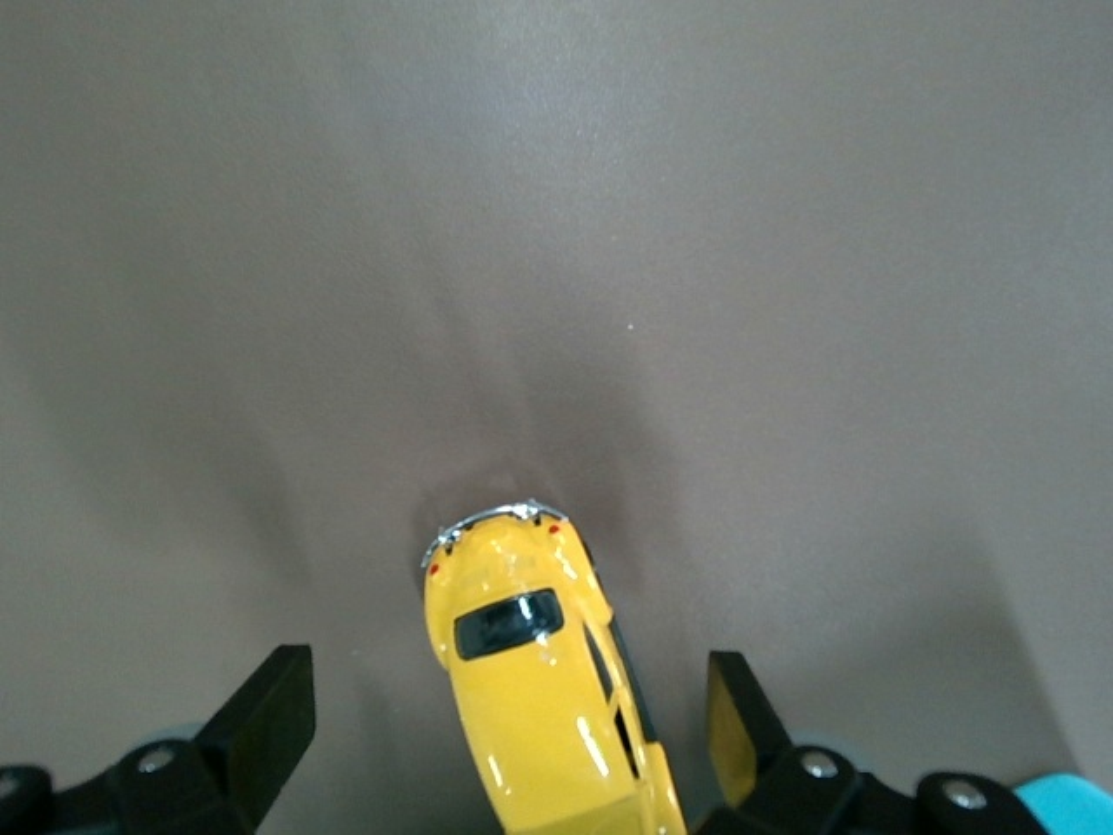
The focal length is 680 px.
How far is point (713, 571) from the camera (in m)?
0.185
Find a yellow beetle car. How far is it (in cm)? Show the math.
Pixel: (519, 618)
Edge pixels: (461, 717), (624, 656)
Apparent span = sqrt((624 - 461)^2 + (717 - 656)^2) = 174 px
True span ≈ 4.3 cm
Distance from the camera = focal length * true span / apparent span = 680 * 4.3 / 174 = 16.8 cm
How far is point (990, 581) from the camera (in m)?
0.186
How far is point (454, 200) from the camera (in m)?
0.176
